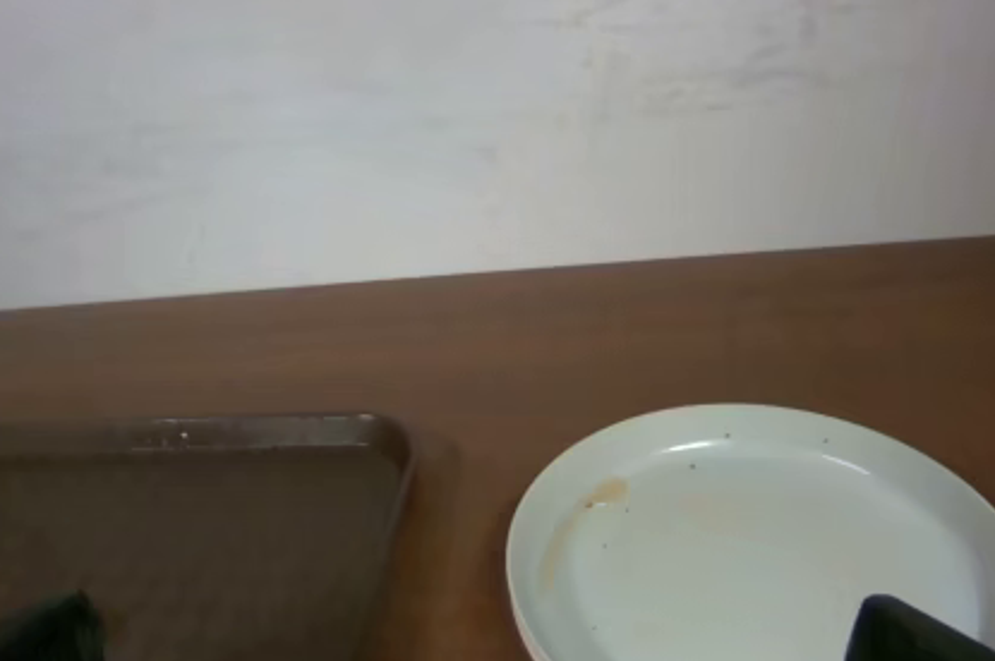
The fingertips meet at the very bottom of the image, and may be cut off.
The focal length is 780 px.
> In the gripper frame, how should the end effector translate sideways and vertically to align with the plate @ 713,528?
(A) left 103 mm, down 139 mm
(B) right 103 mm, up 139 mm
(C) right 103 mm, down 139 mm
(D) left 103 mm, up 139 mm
(C) right 103 mm, down 139 mm
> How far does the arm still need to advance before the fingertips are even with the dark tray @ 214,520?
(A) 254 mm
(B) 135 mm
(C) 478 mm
(A) 254 mm
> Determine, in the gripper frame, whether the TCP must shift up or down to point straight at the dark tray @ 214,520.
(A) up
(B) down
(B) down
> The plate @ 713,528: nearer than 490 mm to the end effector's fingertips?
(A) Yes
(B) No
(A) Yes
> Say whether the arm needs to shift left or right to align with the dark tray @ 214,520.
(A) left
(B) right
(A) left
